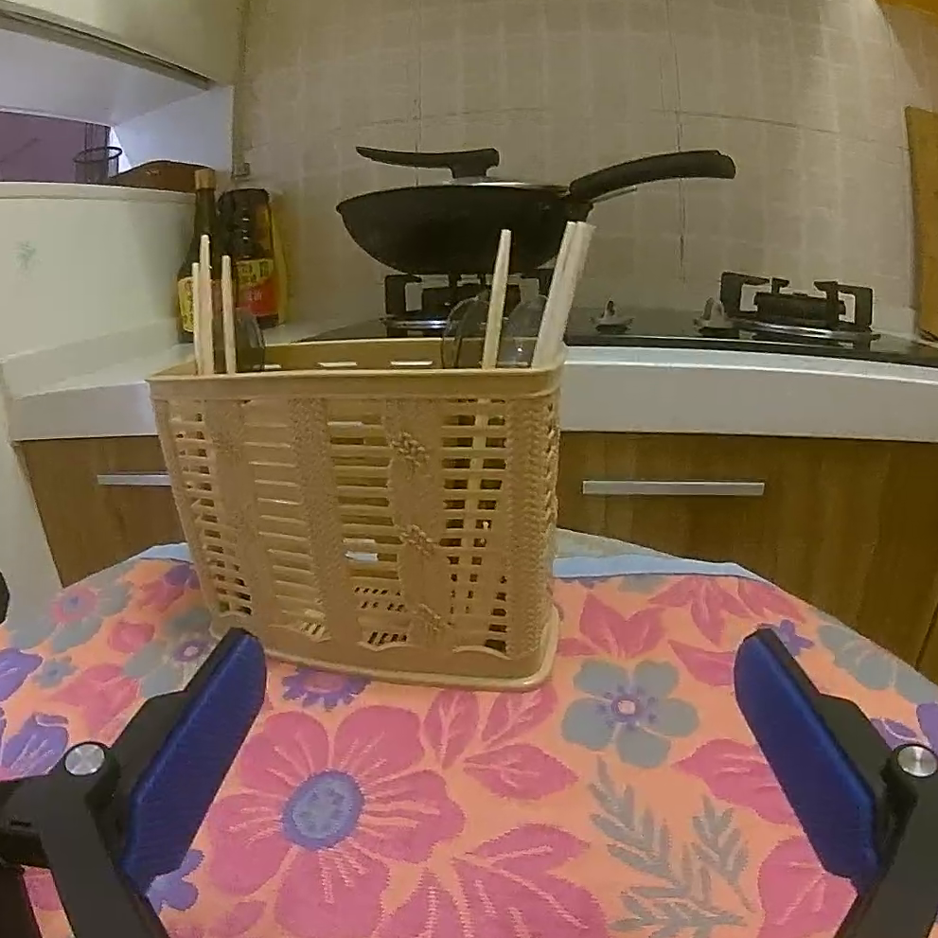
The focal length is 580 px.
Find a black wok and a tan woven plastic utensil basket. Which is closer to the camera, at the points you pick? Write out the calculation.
Black wok: pixel (415, 229), depth ~ 58.7 cm
Tan woven plastic utensil basket: pixel (367, 494), depth ~ 22.6 cm
Comparison: 22.6 < 58.7
Closer: tan woven plastic utensil basket
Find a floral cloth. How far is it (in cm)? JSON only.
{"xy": [573, 883], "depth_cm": 15.8}
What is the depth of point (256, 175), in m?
0.929
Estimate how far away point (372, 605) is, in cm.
24.8
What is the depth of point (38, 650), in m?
0.251
